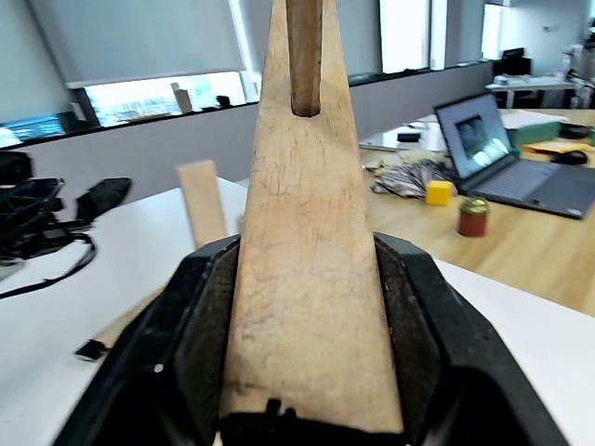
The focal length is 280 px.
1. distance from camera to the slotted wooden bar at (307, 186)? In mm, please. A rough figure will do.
Estimated at 97 mm.
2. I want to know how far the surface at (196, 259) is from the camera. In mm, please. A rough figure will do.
Close to 71 mm.
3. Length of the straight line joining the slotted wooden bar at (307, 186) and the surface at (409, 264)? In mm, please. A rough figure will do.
Estimated: 44 mm.
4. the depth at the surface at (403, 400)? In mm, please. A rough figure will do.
Roughly 63 mm from the viewpoint.
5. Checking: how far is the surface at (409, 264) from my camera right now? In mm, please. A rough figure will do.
I'd say 68 mm.
